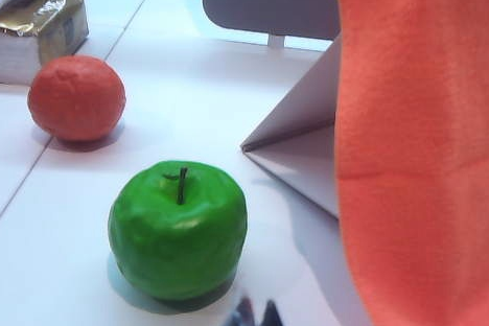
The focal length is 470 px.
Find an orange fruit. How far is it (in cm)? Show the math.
Position in the image: (76, 97)
Edge pixels: (76, 54), (76, 142)
Span in the image = 142 - 54 = 88 px
Real span ≈ 7.1 cm
Distance from the camera = focal length × real span / span in the image = 470 × 7.1 / 88 = 37.9 cm
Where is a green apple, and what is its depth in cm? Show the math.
Position in the image: (178, 233)
Edge pixels: (155, 301), (195, 162)
Span in the image = √((195 - 155)² + (301 - 162)²) = 145 px
Real span ≈ 8.4 cm
Distance from the camera = focal length × real span / span in the image = 470 × 8.4 / 145 = 27.2 cm
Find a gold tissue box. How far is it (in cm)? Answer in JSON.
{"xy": [21, 35], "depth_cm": 45.0}
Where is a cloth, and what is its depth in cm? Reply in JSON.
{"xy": [460, 129], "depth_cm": 26.8}
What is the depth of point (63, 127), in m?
0.38
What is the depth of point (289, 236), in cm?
35.0
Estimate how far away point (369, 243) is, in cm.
27.6
